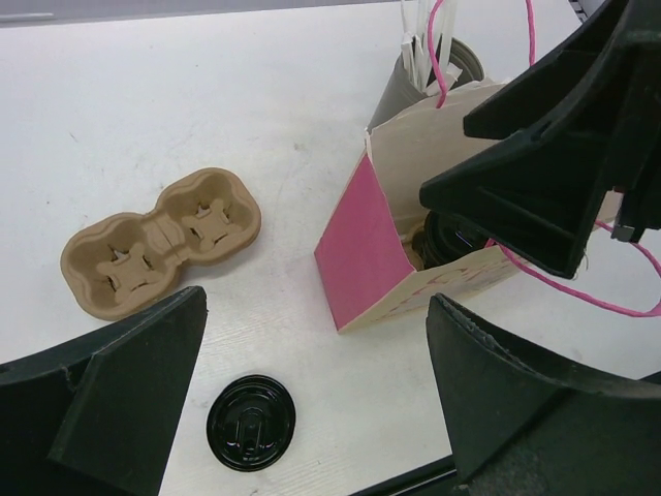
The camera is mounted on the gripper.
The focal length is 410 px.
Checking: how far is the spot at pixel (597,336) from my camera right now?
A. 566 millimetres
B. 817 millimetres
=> A
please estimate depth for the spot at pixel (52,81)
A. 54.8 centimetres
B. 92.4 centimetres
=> A
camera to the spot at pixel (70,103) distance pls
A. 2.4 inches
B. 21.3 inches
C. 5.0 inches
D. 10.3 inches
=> B
